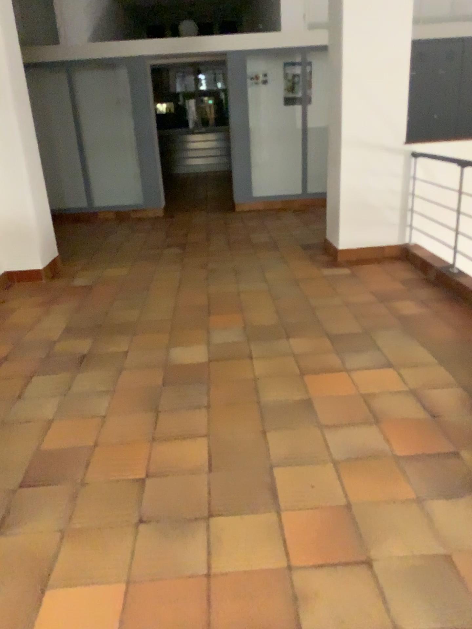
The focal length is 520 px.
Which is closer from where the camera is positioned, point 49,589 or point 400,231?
point 49,589

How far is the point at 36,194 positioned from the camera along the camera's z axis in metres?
4.68

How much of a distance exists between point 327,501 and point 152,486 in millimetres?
671

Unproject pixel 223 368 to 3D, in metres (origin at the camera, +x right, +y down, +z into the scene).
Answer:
(-0.06, 0.35, 2.93)

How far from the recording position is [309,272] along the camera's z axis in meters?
4.57

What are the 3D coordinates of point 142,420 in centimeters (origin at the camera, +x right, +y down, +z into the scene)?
(-44, 54, 247)

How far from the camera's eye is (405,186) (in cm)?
473

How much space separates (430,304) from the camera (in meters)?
3.66

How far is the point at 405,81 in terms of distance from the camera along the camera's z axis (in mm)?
4457

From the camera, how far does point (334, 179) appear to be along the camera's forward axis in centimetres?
471

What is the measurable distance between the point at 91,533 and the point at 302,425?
1.01 meters

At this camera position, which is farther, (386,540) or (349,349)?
(349,349)

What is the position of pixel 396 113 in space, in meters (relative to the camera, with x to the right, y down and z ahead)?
(1.40, -1.69, 4.48)

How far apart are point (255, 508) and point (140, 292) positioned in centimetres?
269

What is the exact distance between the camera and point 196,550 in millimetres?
1710

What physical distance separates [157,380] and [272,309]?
4.00 feet

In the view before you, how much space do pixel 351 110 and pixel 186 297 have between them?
216cm

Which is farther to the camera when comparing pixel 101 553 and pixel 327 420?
pixel 327 420

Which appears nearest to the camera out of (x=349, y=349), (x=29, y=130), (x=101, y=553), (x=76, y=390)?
(x=101, y=553)

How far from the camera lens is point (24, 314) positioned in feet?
13.0

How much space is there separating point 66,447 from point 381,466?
135 centimetres

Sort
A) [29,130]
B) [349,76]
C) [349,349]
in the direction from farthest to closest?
1. [29,130]
2. [349,76]
3. [349,349]

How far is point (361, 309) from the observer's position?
3656 mm
